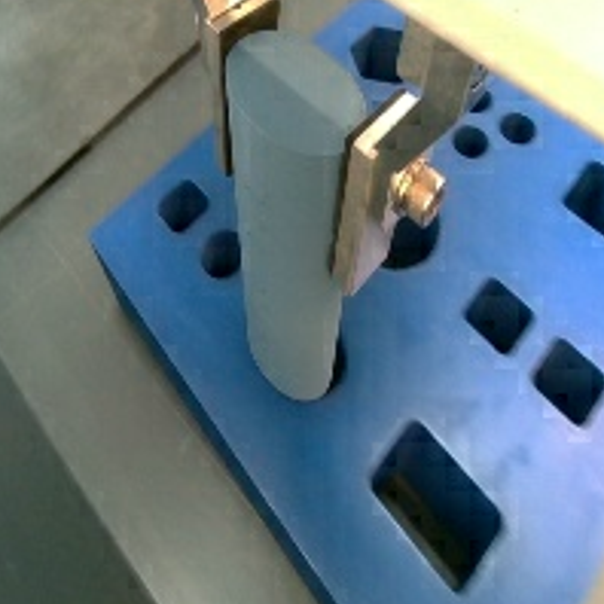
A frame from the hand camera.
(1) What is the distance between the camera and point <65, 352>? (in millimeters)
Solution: I'd estimate 263 millimeters.
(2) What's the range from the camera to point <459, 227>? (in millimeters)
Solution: Approximately 230 millimeters.
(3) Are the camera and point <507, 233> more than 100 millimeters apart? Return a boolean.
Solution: True
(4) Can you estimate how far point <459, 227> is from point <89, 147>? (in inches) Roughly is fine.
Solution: Approximately 10 inches.
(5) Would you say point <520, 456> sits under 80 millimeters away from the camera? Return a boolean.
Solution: False
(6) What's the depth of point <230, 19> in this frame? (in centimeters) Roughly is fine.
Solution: 13 centimeters from the camera.
